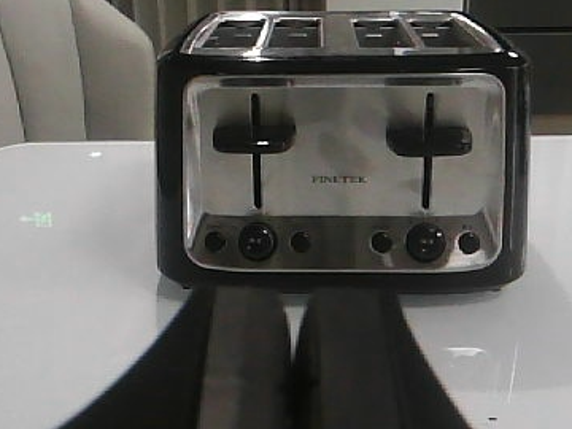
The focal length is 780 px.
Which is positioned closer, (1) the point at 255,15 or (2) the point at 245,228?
(2) the point at 245,228

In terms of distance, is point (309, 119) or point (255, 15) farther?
point (255, 15)

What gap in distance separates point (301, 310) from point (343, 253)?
1.95 inches

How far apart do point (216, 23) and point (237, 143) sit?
0.202 metres

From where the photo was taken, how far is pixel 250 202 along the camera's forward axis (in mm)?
539

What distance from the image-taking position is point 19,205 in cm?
75.6

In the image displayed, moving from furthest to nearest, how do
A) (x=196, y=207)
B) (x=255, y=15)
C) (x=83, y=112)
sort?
(x=83, y=112) > (x=255, y=15) > (x=196, y=207)

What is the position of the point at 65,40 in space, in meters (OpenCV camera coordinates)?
(-0.460, -0.364, 1.622)

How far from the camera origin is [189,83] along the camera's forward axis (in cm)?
50.9

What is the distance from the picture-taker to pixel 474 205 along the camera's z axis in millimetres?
534

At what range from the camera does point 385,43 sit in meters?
0.583

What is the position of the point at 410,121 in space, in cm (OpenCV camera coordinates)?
(8.3, -6.2, 51.4)

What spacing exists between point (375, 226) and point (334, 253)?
0.112 ft

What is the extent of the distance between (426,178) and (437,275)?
69 mm

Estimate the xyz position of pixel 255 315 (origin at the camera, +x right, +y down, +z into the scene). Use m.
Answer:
(-0.004, 0.014, 0.110)

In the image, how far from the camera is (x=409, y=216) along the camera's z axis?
1.768 ft

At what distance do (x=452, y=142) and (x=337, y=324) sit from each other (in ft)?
1.363

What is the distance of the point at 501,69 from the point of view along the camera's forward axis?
0.502 m

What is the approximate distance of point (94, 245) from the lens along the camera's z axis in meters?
0.665

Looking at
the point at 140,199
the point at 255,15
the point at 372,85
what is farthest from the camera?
the point at 140,199

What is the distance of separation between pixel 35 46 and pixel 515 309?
130.7cm

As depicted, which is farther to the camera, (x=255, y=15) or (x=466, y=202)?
(x=255, y=15)

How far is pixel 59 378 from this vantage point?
0.479m
